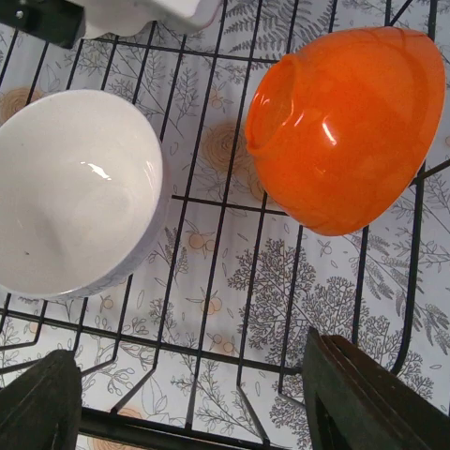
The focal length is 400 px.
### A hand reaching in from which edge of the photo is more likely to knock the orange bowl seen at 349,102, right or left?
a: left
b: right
b

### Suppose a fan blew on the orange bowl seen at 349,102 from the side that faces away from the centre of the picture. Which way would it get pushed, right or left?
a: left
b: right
a

